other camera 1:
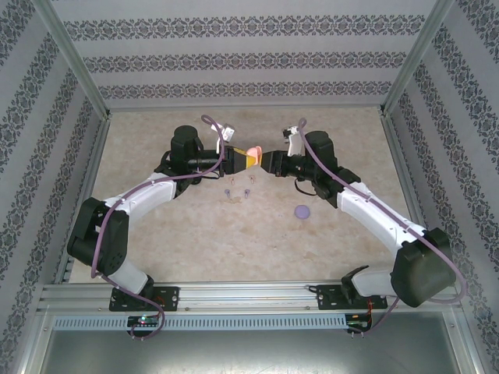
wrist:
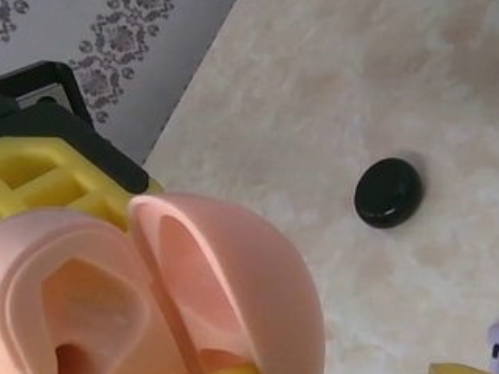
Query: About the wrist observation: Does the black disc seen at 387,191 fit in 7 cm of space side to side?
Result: yes
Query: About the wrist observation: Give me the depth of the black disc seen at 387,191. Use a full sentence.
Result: From where the picture was taken, the black disc seen at 387,191 is about 40.8 cm away.
